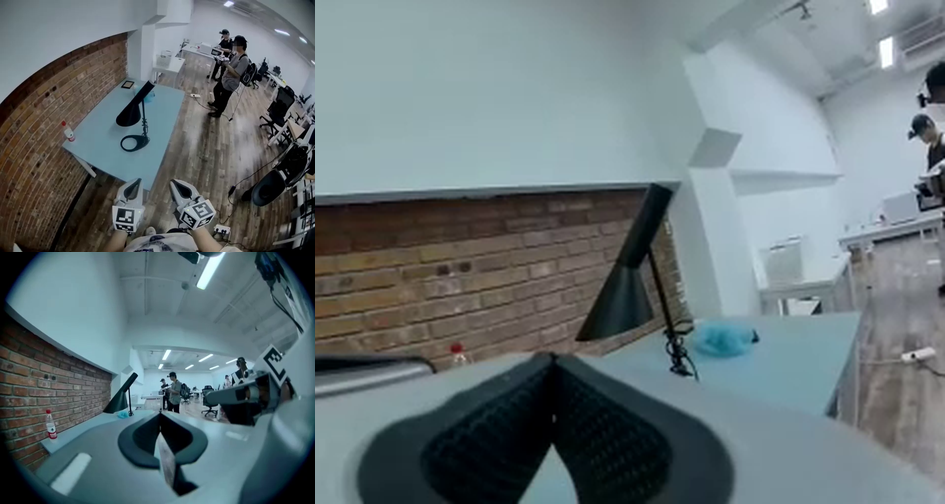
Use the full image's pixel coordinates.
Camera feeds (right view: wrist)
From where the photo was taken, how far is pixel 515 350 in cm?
96.9

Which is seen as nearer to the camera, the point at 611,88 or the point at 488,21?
the point at 488,21

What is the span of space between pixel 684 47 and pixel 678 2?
288 millimetres

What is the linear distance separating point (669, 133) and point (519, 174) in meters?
0.883

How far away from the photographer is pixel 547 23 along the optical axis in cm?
106.1

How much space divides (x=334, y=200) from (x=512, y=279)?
0.609 metres

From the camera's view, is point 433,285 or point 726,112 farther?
point 726,112

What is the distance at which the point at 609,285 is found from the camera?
540 millimetres

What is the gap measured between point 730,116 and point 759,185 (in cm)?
111.0

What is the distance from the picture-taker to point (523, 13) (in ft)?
3.197

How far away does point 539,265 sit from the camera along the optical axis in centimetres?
106.9

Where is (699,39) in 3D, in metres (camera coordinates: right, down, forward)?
(0.430, -1.105, 1.441)

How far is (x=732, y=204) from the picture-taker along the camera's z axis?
172.9cm

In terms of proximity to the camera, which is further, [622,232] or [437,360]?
[622,232]

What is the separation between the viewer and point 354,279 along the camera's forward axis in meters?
0.634

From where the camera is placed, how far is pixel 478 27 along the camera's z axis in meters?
0.830

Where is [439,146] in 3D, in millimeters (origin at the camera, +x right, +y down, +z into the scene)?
(-537, -295, 729)
